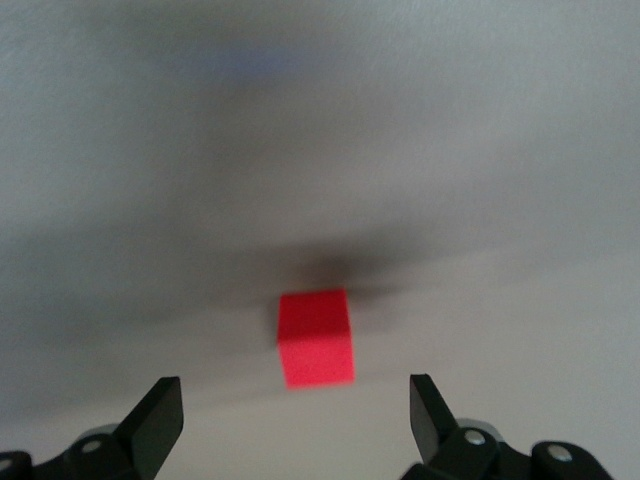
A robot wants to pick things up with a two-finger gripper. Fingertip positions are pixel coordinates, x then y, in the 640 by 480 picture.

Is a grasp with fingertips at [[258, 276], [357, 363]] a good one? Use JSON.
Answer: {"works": true}

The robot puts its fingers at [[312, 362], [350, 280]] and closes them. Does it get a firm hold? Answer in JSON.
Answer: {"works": true}

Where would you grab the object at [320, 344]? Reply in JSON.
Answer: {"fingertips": [[263, 327], [370, 318]]}

